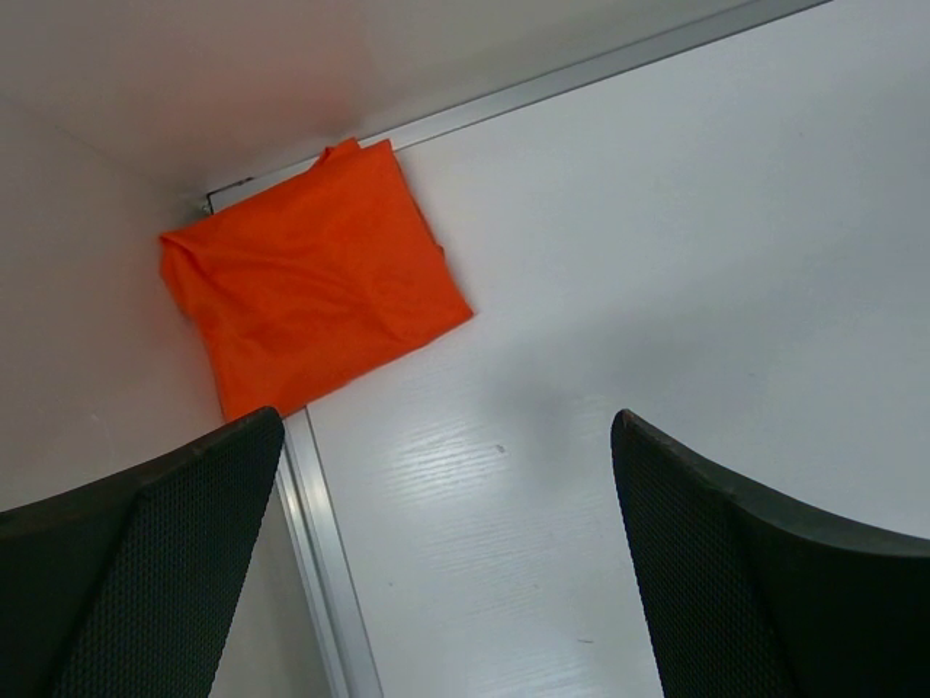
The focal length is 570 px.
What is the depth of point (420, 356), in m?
0.50
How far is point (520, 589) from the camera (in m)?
0.47
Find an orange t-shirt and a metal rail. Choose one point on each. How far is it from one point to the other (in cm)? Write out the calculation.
Orange t-shirt: pixel (313, 284), depth: about 48.2 cm
Metal rail: pixel (327, 567), depth: about 49.7 cm
Difference across the image: about 24.6 cm
Depth difference = 49.7 - 48.2 = 1.5 cm
Straight-line distance = sqrt(difference across the image^2 + depth difference^2) = sqrt(24.6^2 + 1.5^2) = 24.6 cm
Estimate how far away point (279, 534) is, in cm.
50.6
